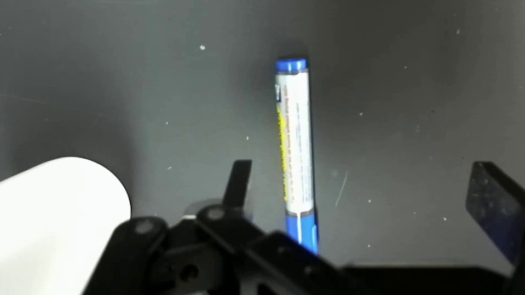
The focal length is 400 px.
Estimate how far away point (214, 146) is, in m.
0.249
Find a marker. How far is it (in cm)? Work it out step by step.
Pixel: (296, 142)
Endpoints: (281, 157), (313, 155)
Apparent size = √((313 − 281)² + (157 − 155)²) = 32 px
Real size ≈ 1.9 cm
Distance from the camera = focal length × real size ÷ apparent size = 400 × 1.9 ÷ 32 = 23.8 cm
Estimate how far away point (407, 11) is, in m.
0.222
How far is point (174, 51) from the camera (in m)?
0.234
